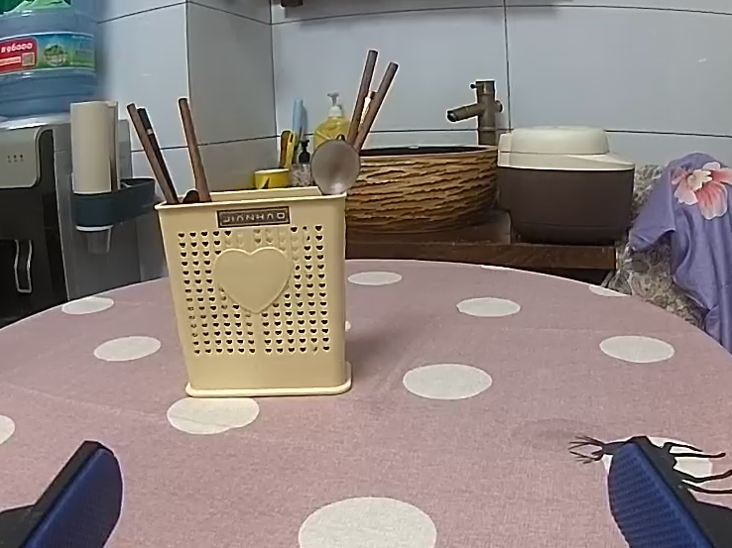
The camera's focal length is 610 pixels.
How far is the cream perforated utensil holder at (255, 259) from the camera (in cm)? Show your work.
Actual span ≈ 13.2 cm
Edges: (172, 295), (344, 290)
Span in the image = √((344 − 172)² + (295 − 290)²) = 172 px
Distance from the camera = focal length × actual span ÷ span in the image = 610 × 13.2 ÷ 172 = 46.8 cm
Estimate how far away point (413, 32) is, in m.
1.390
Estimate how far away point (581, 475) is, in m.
0.334
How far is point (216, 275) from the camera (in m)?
0.444
